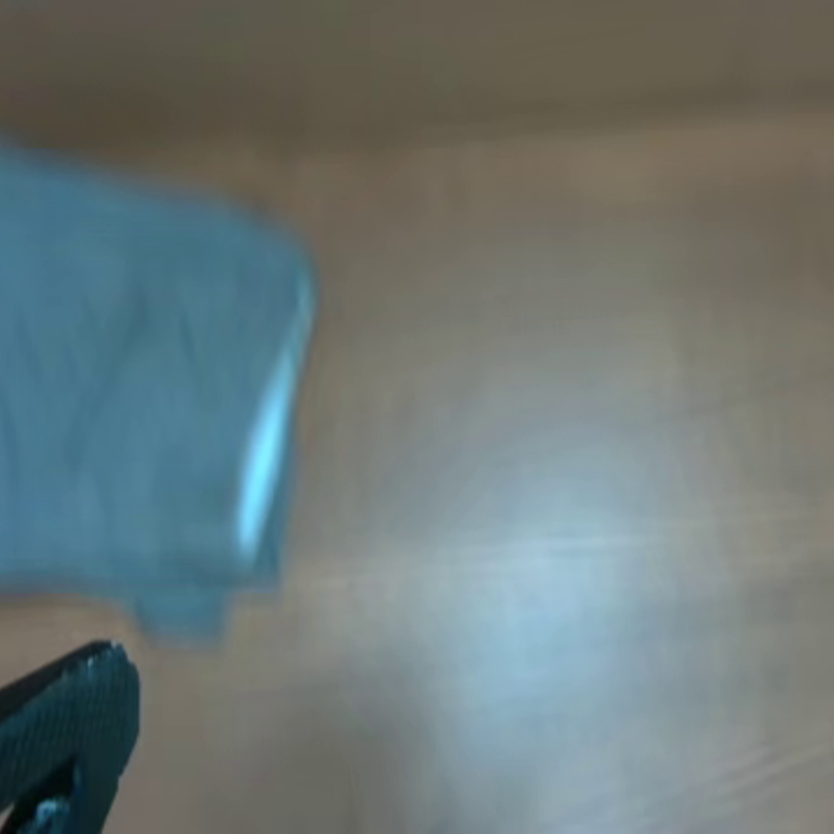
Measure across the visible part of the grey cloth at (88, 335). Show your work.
Actual span ≈ 28.2 cm
Edges: (46, 591), (115, 178)
Span in the image = √((115 − 46)² + (591 − 178)²) = 419 px
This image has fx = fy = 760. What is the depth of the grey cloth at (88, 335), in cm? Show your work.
Depth = focal length × actual span / span in the image = 760 × 28.2 / 419 = 51.2 cm
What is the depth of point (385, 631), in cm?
51.9
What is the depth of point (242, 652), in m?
0.51
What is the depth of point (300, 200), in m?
0.64
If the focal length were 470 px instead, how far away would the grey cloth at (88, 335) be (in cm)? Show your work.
Depth = focal length × actual span / span in the image = 470 × 28.2 / 419 = 31.6 cm
